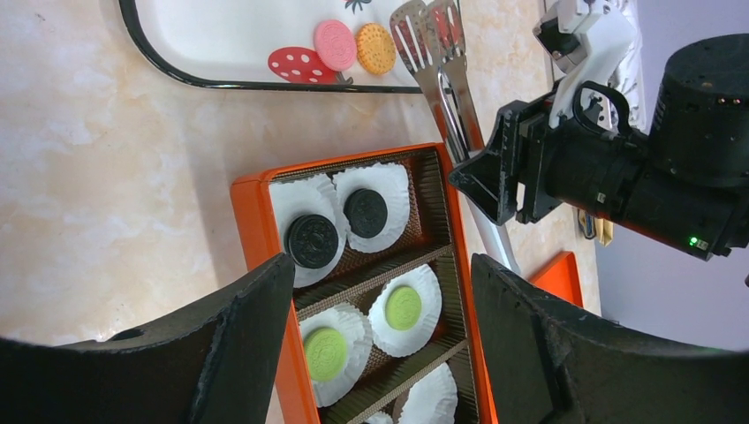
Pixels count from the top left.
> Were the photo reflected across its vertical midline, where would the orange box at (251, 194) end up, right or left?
right
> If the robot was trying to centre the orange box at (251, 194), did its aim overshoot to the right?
yes
